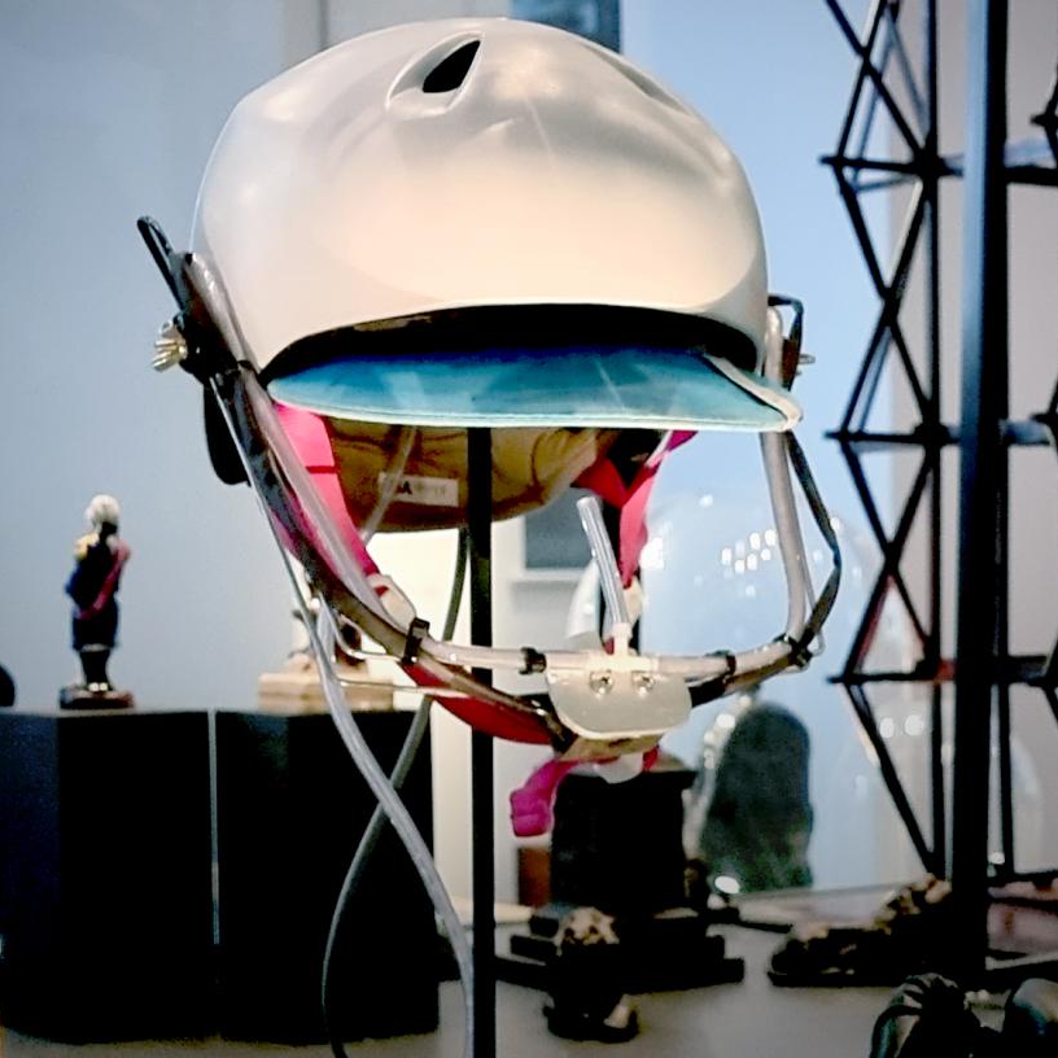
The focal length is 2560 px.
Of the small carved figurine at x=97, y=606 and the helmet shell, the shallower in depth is the helmet shell.
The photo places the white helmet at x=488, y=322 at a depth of 96.7 cm.
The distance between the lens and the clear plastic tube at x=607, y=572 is 100.9 cm.
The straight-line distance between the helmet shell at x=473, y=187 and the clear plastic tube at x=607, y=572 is 16.2 cm.
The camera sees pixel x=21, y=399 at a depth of 194.2 cm.
